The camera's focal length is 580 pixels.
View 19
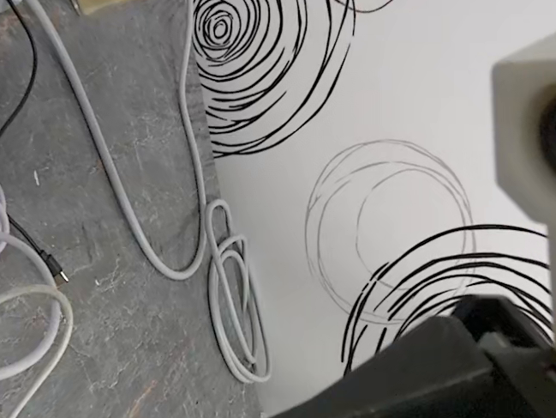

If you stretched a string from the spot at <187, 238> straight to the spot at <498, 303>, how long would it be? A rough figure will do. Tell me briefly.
roughly 430 mm
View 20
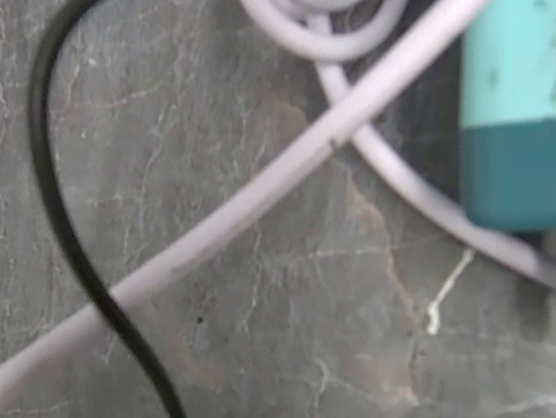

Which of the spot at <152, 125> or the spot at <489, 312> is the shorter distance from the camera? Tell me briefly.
The spot at <489, 312> is nearer the lens.
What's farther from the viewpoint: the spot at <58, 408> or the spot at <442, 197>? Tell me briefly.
It would be the spot at <58, 408>.
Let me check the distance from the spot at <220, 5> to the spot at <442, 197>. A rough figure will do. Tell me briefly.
Estimated: 64 mm.
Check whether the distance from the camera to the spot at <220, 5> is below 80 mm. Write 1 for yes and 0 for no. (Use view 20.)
0
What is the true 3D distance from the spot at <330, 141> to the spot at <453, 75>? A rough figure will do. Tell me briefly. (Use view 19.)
approx 147 mm
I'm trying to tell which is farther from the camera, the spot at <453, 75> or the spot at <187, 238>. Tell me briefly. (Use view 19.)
The farther one is the spot at <453, 75>.
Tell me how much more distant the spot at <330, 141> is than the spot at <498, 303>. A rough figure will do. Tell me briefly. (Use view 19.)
It's 543 mm farther away.
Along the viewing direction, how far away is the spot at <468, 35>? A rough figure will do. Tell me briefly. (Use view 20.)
The camera is 81 mm from the spot at <468, 35>.
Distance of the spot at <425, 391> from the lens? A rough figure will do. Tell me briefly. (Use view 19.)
It's roughly 138 mm from the lens.
